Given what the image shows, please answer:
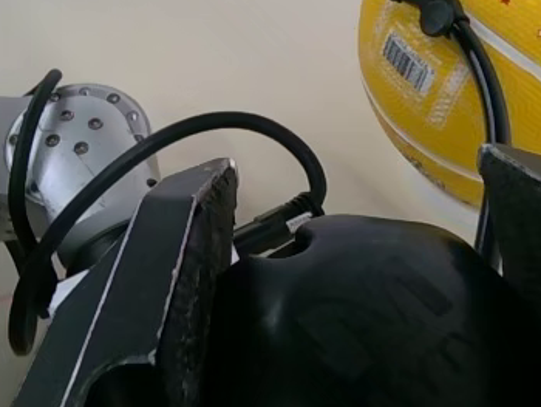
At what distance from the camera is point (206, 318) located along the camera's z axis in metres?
0.080

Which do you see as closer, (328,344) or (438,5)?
(328,344)

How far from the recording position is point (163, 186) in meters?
0.083

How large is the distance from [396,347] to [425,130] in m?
0.197

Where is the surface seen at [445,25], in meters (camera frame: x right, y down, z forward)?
(0.058, -0.059, 0.195)

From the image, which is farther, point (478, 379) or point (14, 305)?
point (14, 305)

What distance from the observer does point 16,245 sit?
10.50 inches

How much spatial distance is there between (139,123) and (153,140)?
0.218 ft

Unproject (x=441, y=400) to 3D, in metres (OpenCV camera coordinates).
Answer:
(0.018, 0.021, 0.066)

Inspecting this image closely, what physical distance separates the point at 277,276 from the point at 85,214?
152 mm

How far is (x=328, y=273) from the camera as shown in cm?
7.5

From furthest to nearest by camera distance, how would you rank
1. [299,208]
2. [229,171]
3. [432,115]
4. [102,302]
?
[432,115] > [299,208] > [229,171] > [102,302]

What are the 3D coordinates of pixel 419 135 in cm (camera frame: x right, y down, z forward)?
(6.4, -2.9, 25.8)

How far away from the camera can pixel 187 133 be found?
0.642ft

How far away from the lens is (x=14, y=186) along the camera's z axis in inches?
9.05

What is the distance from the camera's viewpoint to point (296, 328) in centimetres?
7.0

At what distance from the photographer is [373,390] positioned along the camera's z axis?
0.066 meters

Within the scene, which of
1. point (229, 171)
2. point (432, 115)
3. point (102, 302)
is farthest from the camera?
point (432, 115)

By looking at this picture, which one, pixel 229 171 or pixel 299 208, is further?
pixel 299 208

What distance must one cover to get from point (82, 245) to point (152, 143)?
0.048 m

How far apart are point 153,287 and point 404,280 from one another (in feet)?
0.097

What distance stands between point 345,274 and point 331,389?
0.014 meters

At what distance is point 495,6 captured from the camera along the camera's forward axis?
21.4 cm
